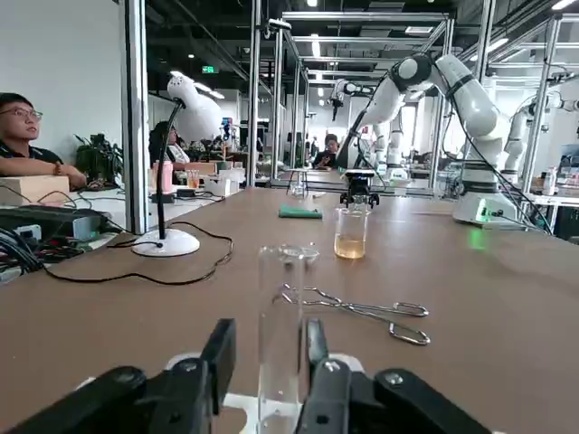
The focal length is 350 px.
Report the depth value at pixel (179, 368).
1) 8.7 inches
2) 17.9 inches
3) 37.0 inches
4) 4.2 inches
4)
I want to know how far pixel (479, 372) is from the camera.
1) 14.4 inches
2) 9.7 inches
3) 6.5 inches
1)
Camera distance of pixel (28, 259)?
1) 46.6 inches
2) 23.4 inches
2)
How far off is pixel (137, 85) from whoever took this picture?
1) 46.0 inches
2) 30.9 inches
2)
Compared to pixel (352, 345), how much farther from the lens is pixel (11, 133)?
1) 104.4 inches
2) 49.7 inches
2)
